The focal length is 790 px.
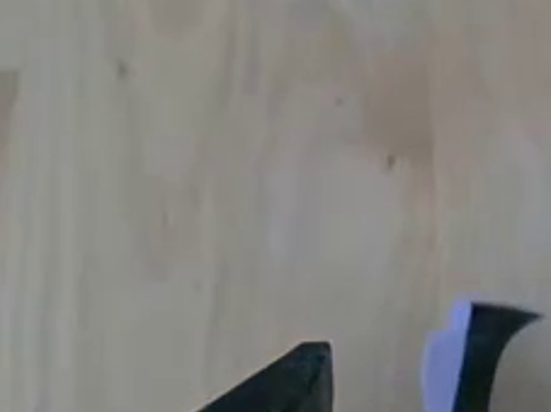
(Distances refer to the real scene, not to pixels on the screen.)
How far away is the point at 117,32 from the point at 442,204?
0.280 ft

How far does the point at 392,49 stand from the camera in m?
0.18

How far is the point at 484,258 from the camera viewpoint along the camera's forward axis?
0.16 meters

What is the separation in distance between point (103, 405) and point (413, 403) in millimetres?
61

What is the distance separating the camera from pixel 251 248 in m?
0.17

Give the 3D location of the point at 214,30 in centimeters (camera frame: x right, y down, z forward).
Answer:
(-1.3, -4.1, 19.0)

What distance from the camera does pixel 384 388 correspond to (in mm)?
155

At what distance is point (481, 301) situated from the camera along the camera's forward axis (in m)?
0.15

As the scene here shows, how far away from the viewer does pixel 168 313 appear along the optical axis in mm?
166

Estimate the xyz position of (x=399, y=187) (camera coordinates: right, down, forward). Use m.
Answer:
(0.028, -0.004, 0.170)

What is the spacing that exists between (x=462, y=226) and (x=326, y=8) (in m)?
0.06

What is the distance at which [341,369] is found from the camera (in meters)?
0.16

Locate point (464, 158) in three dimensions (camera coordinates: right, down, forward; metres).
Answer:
(0.042, -0.011, 0.171)

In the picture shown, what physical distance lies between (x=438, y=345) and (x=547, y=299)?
0.03m

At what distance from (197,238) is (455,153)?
59 millimetres

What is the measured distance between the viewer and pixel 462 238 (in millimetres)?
164

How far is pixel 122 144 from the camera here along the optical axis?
0.18 meters
